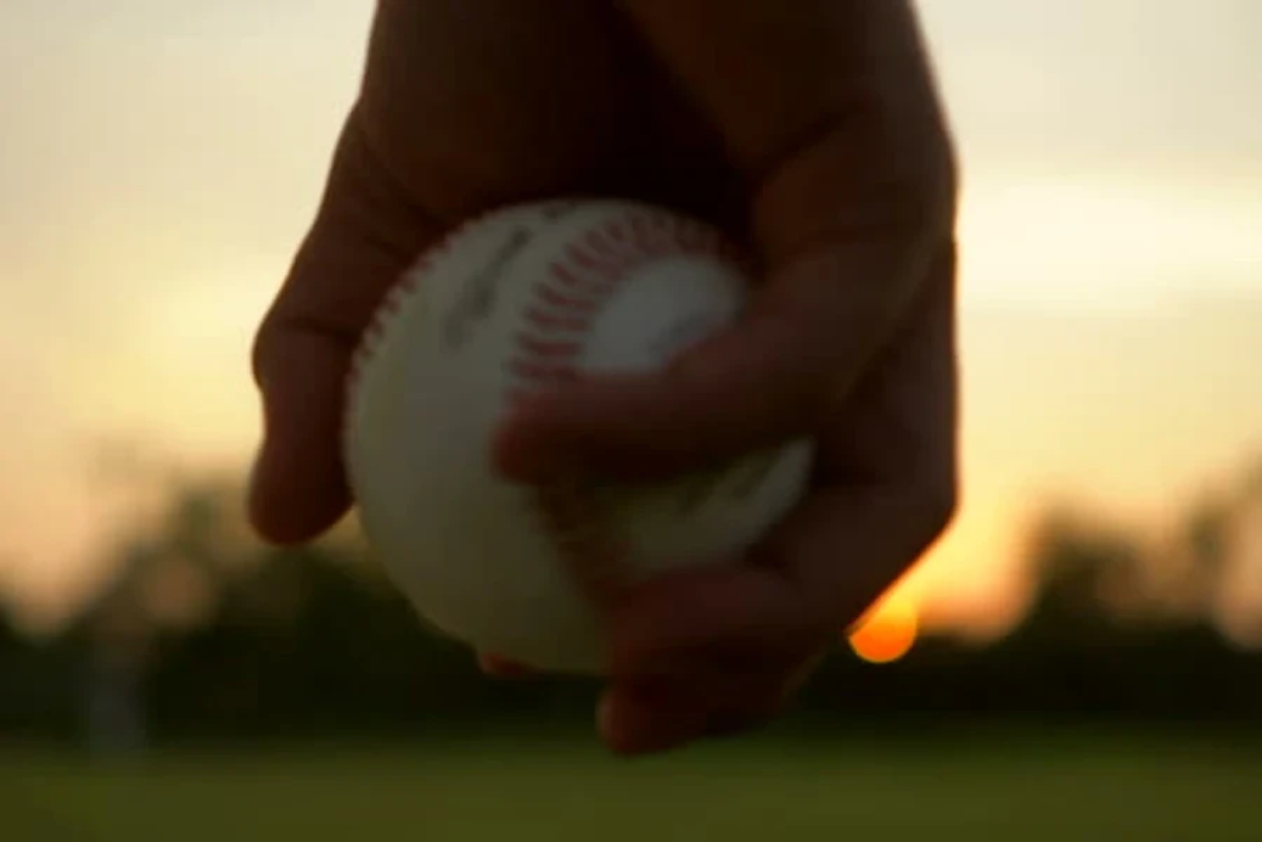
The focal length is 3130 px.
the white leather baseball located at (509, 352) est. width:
0.07 m.
